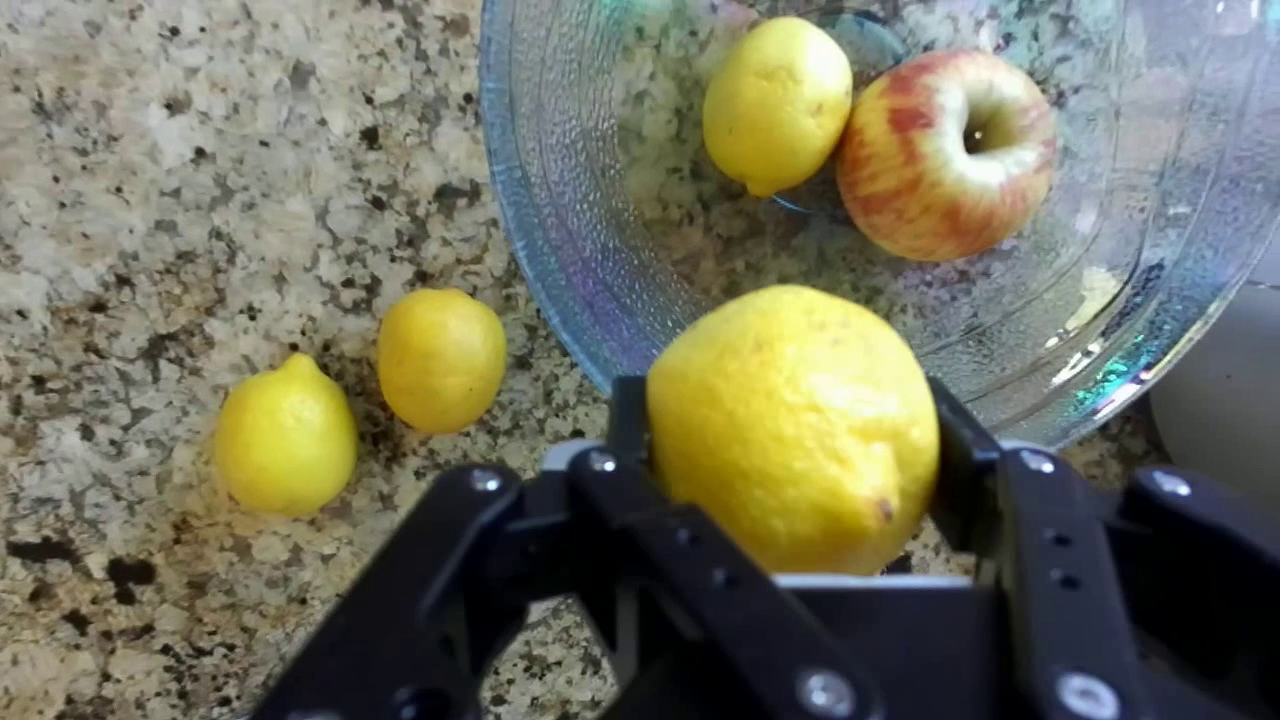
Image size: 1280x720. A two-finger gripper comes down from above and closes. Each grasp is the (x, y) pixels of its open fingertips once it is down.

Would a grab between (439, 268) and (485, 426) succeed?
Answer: Yes

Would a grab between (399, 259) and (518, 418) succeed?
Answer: Yes

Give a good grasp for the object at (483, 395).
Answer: [[361, 306], [520, 397]]

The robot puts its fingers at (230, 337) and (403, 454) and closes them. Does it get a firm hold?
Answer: No

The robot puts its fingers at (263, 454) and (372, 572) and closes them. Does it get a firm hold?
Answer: No

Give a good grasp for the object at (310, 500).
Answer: [[215, 371], [369, 491]]

